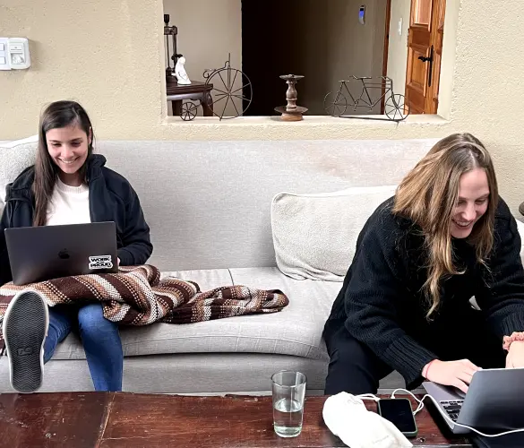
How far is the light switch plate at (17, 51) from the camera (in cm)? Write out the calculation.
Edges: (17, 37), (20, 69)
True size parallel to the image plane: about 11.4 cm
Size in the image = sqrt((20 - 17)^2 + (69 - 37)^2) = 32 px
Focal length: about 690 px
Depth = focal length * true size / size in the image = 690 * 11.4 / 32 = 245.8 cm
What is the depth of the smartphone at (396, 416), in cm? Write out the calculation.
Edges: (378, 400), (417, 433)
True size parallel to the image plane: about 9.4 cm
Size in the image = sqrt((417 - 378)^2 + (433 - 400)^2) = 51 px
Depth = focal length * true size / size in the image = 690 * 9.4 / 51 = 127.2 cm
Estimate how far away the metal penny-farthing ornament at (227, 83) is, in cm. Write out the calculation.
Edges: (228, 55), (244, 114)
True size parallel to the image plane: about 35.8 cm
Size in the image = sqrt((244 - 228)^2 + (114 - 55)^2) = 61 px
Depth = focal length * true size / size in the image = 690 * 35.8 / 61 = 405.0 cm
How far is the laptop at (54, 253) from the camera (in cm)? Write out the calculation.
Edges: (7, 256), (117, 247)
True size parallel to the image plane: about 28.4 cm
Size in the image = sqrt((117 - 7)^2 + (256 - 247)^2) = 110 px
Depth = focal length * true size / size in the image = 690 * 28.4 / 110 = 178.1 cm
